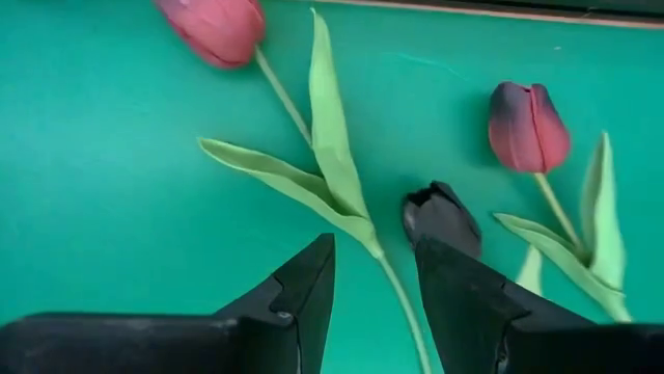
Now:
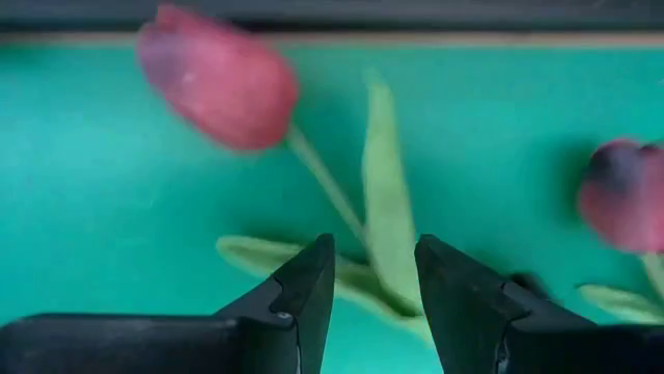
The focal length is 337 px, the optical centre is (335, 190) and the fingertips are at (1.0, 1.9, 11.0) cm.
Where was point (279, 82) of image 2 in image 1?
[249, 7]
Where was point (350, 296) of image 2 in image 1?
[298, 196]
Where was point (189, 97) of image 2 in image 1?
[181, 9]
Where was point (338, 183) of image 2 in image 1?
[293, 103]
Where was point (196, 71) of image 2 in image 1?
out of view
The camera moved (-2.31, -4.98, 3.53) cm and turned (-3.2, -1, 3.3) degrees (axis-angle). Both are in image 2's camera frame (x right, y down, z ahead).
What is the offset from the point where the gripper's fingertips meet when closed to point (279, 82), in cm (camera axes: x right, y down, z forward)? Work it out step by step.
Match in image 1: (249, 7)
Lens distortion: small
Without the rotation = (249, 7) rotated by (3.2, 1, -3.3) degrees = (241, -12)
Shift in y = -12 - 82 = -94 px
Pixels from centre = -12 - 190 = -202 px
Depth = (focal length * move down - pixels from centre * move ahead) / shift = (337 * (-4.98) - (-202) * 3.53) / (-94) = (-1678.26 - (-713.06)) / (-94) = -965.2 / (-94) = 10.3 cm
Right of the camera = (x - centre x) * depth / focal length = (279 - 335) * 10.3 / 337 = -1.7 cm
Down from the camera = (y - centre y) * depth / focal length = (82 - 190) * 10.3 / 337 = -3.3 cm
Offset = (right, down, depth) - fingertips = (-1.7, -3.3, 10.3) - (1.0, 1.9, 11.0) = (-2.7, -5.2, -0.7) cm
Between the fingers? no
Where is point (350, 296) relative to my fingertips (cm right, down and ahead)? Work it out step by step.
Match in image 1: (298, 196)
Lens distortion: small
Without the rotation = (298, 196) rotated by (3.2, 1, -3.3) degrees = (304, 179)
Shift in y = 179 - 296 = -117 px
Pixels from centre = 179 - 190 = -11 px
Depth = (focal length * move down - pixels from centre * move ahead) / shift = (337 * (-4.98) - (-11) * 3.53) / (-117) = (-1678.26 - (-38.83)) / (-117) = -1639.43 / (-117) = 14.0 cm
Right of the camera = (x - centre x) * depth / focal length = (350 - 335) * 14.0 / 337 = 0.6 cm
Down from the camera = (y - centre y) * depth / focal length = (296 - 190) * 14.0 / 337 = 4.4 cm
Offset = (right, down, depth) - fingertips = (0.6, 4.4, 14.0) - (1.0, 1.9, 11.0) = (-0.4, 2.5, 3.0) cm
Between the fingers? no
